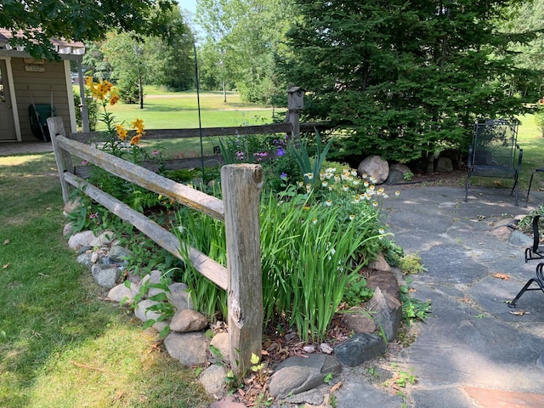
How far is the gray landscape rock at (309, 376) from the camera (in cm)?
210.4
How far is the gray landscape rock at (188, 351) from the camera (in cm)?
239.1
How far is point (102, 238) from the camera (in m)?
3.668
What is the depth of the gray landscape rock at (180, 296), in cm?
268.6
